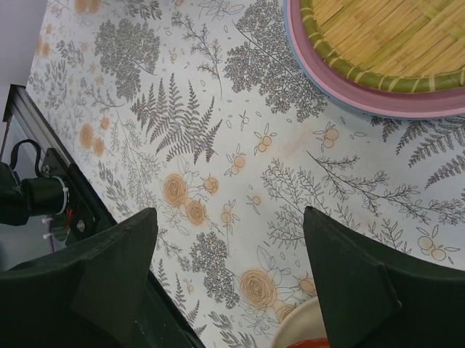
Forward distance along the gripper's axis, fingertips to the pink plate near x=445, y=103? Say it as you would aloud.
six centimetres

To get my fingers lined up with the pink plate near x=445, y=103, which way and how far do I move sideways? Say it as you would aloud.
right twelve centimetres

